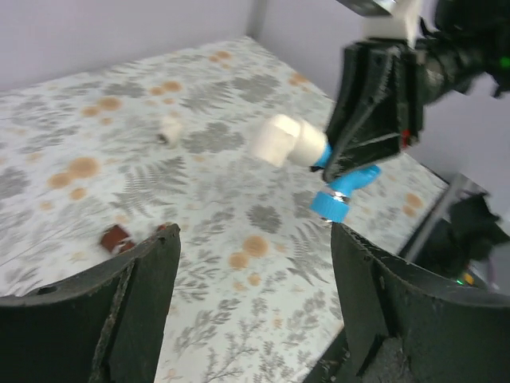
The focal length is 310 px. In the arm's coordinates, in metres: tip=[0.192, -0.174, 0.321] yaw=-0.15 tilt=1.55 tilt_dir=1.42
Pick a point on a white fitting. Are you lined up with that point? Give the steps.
White fitting: pixel (284, 139)
Spot straight below the gripper: (198, 364)
Error right in the image ≈ 0.032 m
Error up in the image ≈ 0.118 m
Image right, in the arm's axes = (cos(yaw), sin(yaw)) = (cos(-0.15), sin(-0.15)) = (0.989, -0.149)
Image up, in the arm's axes = (-sin(yaw), cos(yaw)) = (0.149, 0.989)
Move = error right × image right + error up × image up = 0.032 × (0.989, -0.149) + 0.118 × (0.149, 0.989) = (0.049, 0.112) m
Target = tip + move = (0.192, -0.174) + (0.049, 0.112) = (0.241, -0.062) m
Length of the move = √(0.049² + 0.112²) = 0.122 m
Lined up (within 0.02 m)? 0.122 ≥ 0.02, so no
